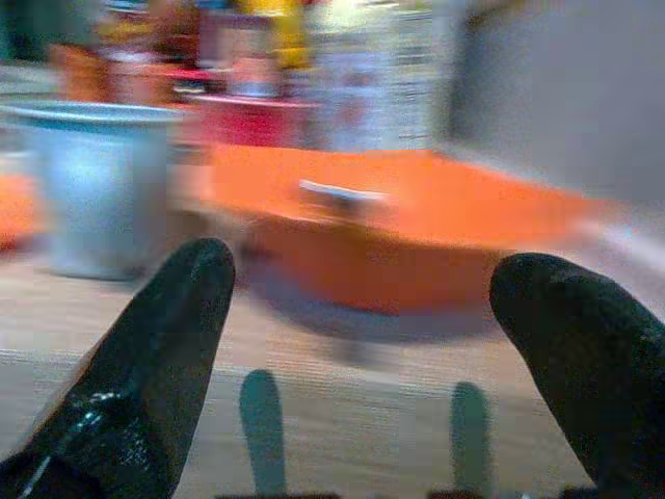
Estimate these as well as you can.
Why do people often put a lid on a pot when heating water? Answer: A lid keeps the heat in, so the water boils sooner.
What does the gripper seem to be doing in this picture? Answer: It seems to be moving its open fingers near an orange object on a table, perhaps to pick something up.
At what distance from the camera does the spot at 276,116 appear? Answer: It's 412 mm away.
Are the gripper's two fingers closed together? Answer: No, they're apart.
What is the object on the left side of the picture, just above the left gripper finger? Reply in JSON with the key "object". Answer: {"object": "light blue-grey bucket-shaped container"}
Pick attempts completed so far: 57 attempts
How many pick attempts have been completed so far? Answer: So far, 57 pick attempts have been completed.
